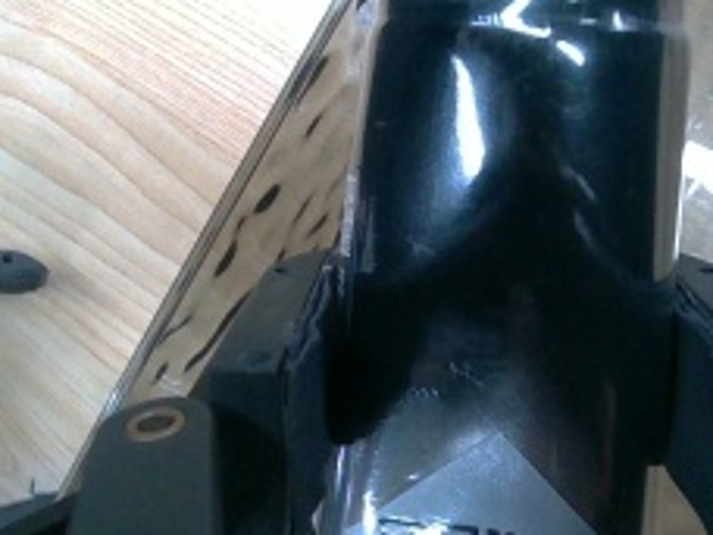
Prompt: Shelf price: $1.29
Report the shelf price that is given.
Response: The shelf price is $1.29.

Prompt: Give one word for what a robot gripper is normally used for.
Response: Grasping

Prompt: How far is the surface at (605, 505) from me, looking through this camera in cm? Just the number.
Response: 7.3

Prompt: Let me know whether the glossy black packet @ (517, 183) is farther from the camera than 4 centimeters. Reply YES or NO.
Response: YES

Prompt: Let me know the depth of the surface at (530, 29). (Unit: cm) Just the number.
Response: 7.2

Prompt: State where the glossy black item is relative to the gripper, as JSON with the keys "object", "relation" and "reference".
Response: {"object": "glossy black item", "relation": "between", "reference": "gripper fingers"}

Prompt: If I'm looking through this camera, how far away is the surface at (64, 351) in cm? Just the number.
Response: 25.3

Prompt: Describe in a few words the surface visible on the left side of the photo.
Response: Light wood-grain surface

